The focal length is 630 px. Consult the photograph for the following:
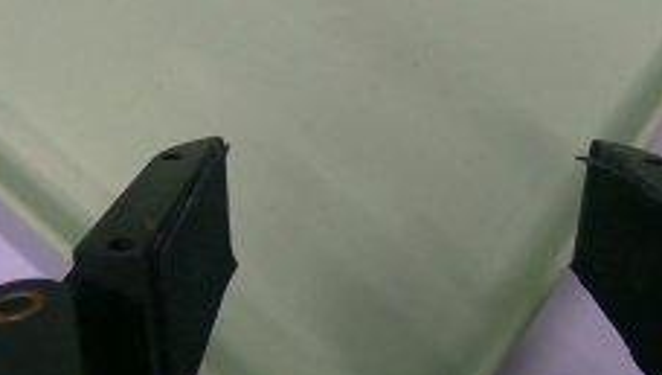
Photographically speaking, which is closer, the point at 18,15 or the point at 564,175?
the point at 564,175

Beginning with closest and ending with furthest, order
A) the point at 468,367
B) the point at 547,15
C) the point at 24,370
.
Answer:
1. the point at 24,370
2. the point at 468,367
3. the point at 547,15

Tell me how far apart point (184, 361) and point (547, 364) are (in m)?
0.081

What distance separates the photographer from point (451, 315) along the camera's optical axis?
0.429 feet

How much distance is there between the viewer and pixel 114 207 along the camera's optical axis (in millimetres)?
77

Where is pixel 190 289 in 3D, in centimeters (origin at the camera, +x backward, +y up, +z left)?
(-8.0, -1.3, 1.7)

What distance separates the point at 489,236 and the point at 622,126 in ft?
0.131

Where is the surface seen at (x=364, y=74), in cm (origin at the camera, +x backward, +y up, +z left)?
(-14.9, 2.7, -0.8)

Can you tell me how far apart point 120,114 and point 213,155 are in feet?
0.228

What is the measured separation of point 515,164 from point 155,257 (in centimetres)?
9.3

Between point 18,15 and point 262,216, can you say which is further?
point 18,15

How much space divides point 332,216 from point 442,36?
0.051 m

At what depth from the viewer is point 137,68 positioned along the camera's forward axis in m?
0.155

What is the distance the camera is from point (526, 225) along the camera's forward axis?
0.442 feet

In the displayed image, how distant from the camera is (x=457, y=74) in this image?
14.6 cm

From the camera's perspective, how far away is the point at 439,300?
132mm

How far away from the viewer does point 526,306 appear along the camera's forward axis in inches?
4.94

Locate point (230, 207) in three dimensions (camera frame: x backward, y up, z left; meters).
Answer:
(-0.143, -0.004, 0.022)

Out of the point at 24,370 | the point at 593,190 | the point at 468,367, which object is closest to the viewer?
the point at 24,370

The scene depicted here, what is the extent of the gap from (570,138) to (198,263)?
0.303 ft

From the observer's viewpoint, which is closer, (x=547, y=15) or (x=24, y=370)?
(x=24, y=370)

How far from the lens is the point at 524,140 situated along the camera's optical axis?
5.52 inches

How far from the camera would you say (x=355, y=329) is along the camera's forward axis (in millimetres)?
132
